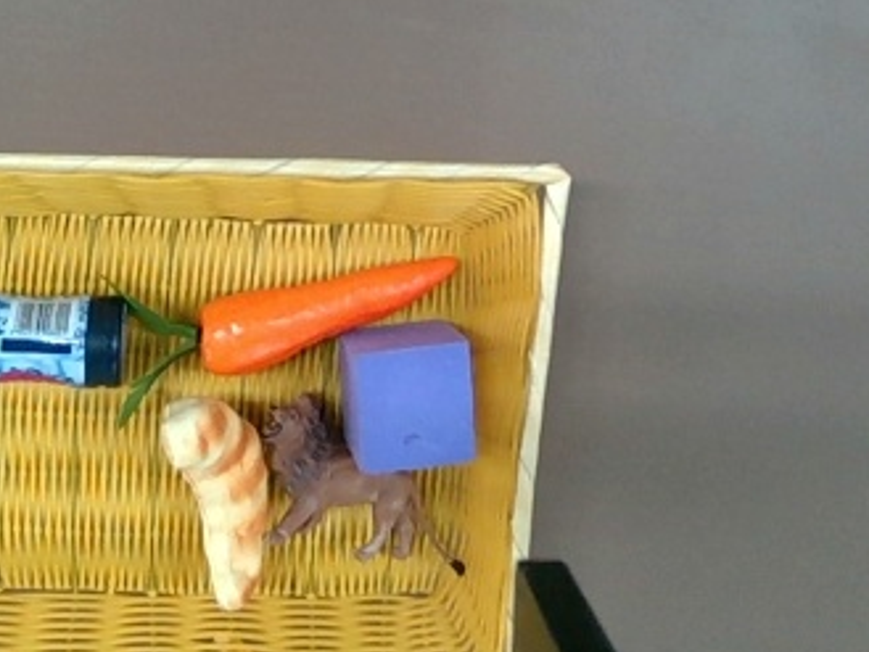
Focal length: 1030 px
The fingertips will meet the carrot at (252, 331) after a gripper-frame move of 6 mm to the left, 43 mm down and 355 mm forward.
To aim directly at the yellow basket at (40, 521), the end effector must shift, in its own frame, down.
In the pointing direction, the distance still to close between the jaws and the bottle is 338 mm.
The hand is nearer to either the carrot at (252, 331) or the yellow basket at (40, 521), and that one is the carrot.
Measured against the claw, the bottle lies left.
